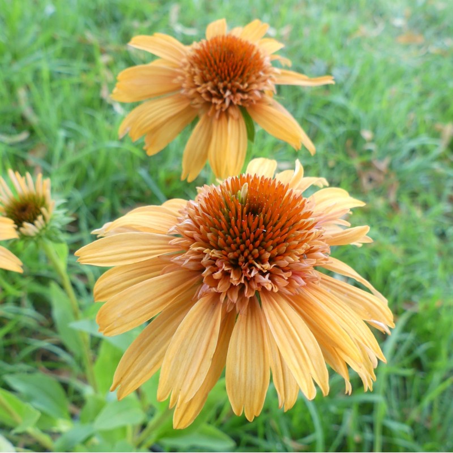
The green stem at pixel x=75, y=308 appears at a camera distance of 27 cm.
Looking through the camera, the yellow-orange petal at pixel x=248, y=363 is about 19 cm away.
